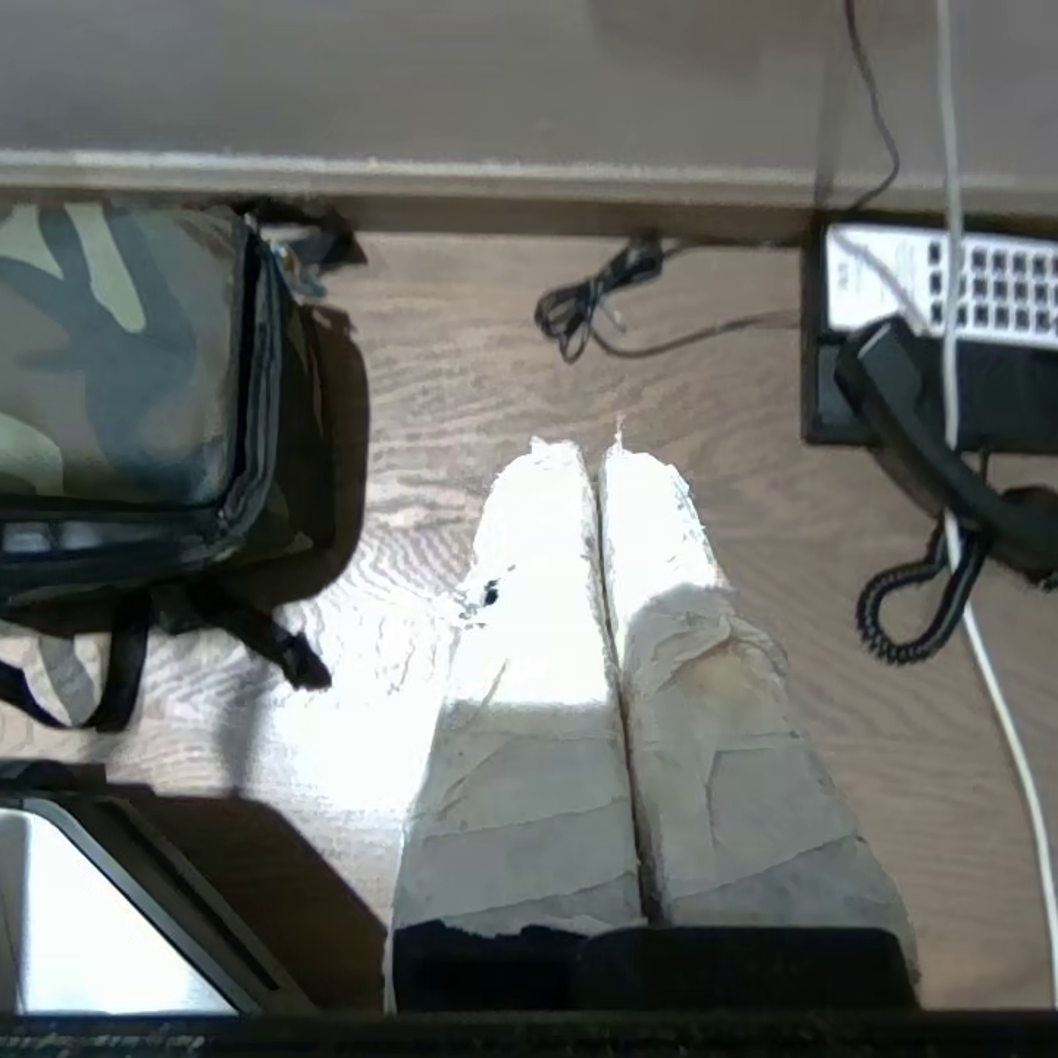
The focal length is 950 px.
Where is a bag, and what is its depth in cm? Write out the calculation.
Position in the image: (12, 423)
Endpoints: (13, 206), (13, 704)
Size in the image = 704 - 206 = 498 px
Actual size ~ 30.8 cm
Depth = focal length * actual size / size in the image = 950 * 30.8 / 498 = 58.8 cm
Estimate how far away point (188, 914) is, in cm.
44.0
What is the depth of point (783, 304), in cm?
72.8
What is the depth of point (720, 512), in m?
0.702
